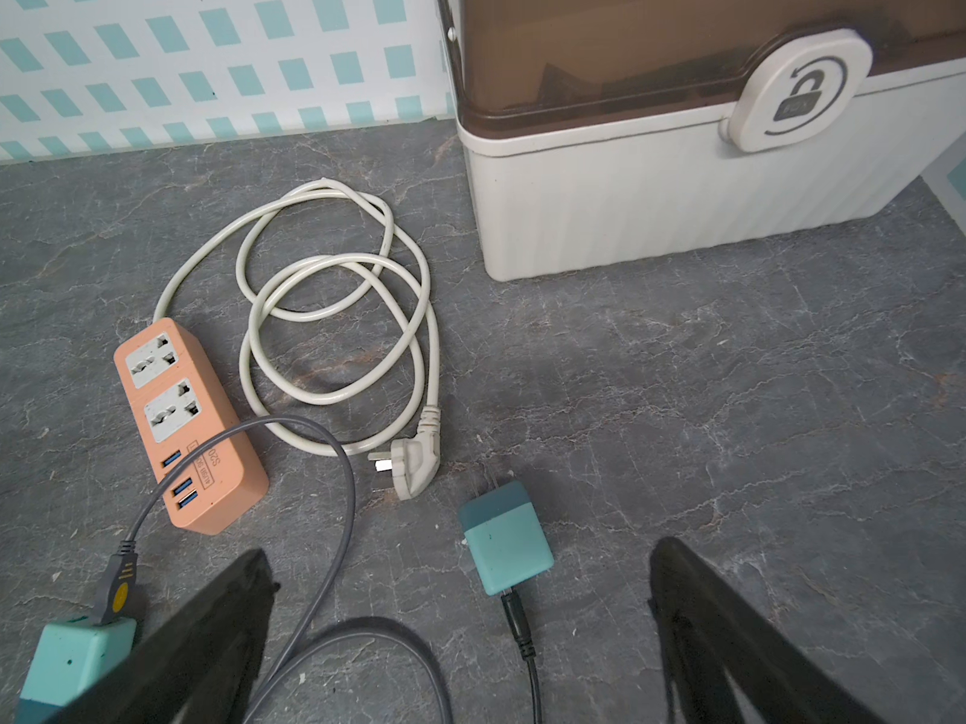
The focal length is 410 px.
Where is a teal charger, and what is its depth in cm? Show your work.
Pixel: (509, 549)
Edges: (470, 551), (539, 524)
Span in the image = sqrt((539 - 470)^2 + (551 - 524)^2) = 74 px
Physical span: about 4.1 cm
Distance from the camera = focal length * physical span / span in the image = 410 * 4.1 / 74 = 22.7 cm
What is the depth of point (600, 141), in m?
0.227
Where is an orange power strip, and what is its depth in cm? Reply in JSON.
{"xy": [179, 403], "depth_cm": 28.6}
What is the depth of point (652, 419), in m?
0.273
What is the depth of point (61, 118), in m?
0.513
